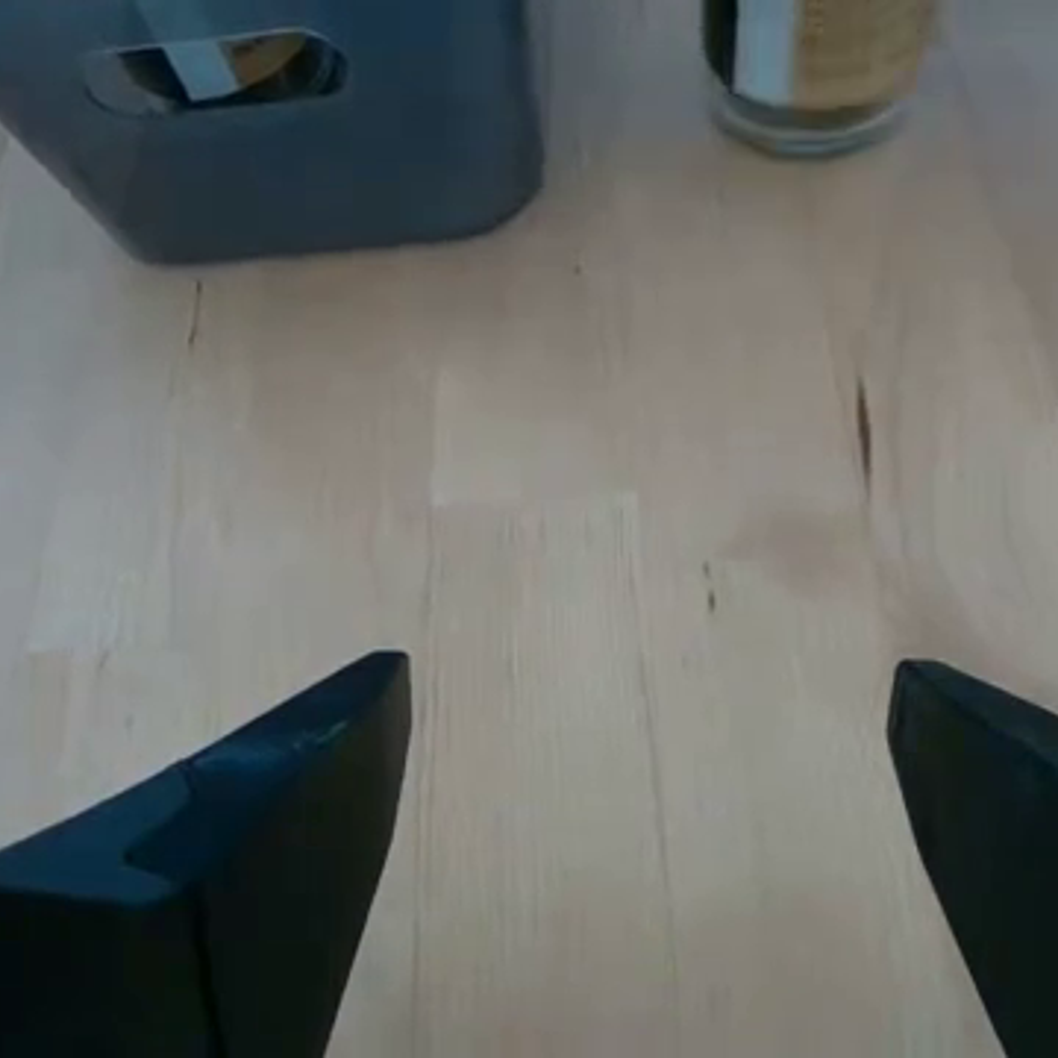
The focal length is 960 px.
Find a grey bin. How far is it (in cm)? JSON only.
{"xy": [395, 160], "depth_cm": 21.9}
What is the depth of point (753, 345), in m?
0.222
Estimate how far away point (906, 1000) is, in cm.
15.9
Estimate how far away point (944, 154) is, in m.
0.240
